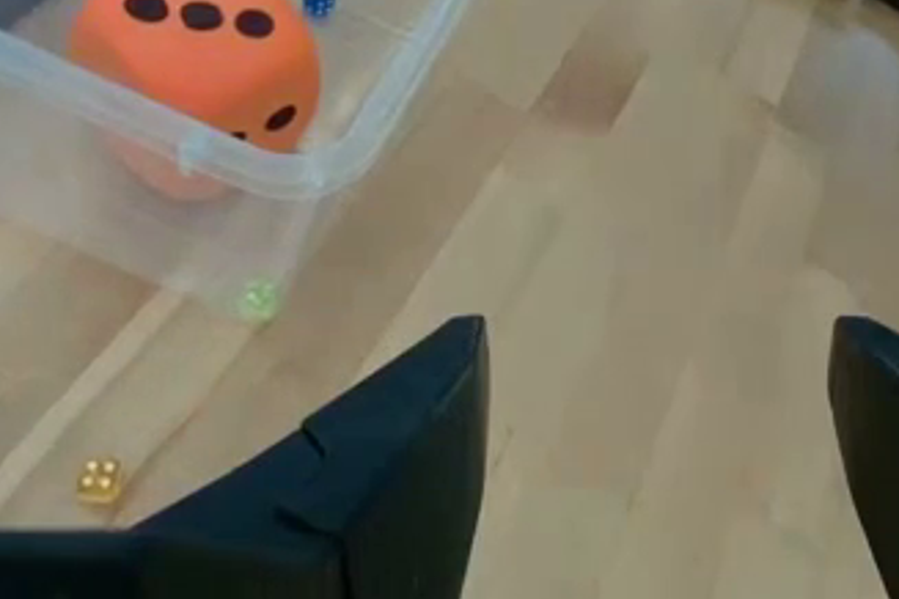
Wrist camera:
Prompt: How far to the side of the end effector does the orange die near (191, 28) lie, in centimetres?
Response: left 17.3 cm

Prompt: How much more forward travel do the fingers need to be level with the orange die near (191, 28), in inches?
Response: 11.2 in

